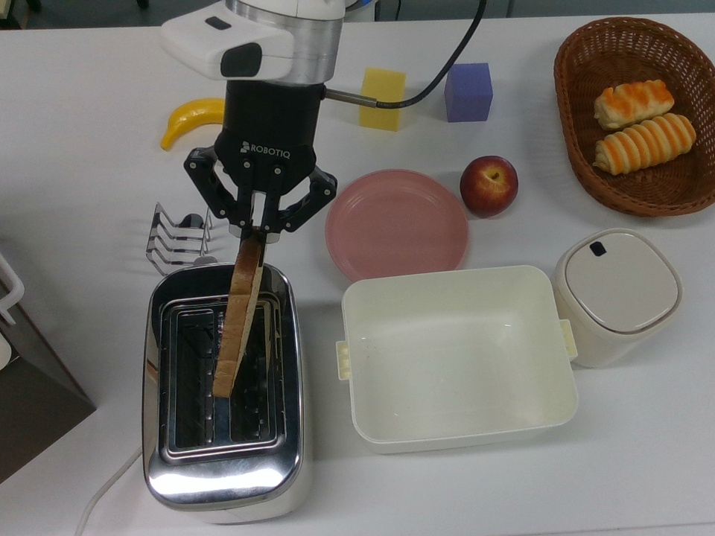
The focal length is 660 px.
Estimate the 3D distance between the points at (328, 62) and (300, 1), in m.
0.054
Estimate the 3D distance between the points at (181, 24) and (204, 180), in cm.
13.8
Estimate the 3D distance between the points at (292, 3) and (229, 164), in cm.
15.0
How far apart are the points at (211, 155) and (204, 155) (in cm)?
0.6
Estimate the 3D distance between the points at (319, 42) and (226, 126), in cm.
10.4
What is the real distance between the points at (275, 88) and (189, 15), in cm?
7.8
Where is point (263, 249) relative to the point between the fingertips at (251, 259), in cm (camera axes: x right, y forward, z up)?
1.4, -1.8, 0.9
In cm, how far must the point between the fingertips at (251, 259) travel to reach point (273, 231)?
4.5
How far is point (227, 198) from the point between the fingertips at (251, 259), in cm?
6.2
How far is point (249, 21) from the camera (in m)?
0.458
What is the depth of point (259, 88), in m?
0.493
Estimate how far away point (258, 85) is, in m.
0.496
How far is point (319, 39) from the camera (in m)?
0.477
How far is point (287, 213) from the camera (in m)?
0.587
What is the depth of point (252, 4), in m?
0.458
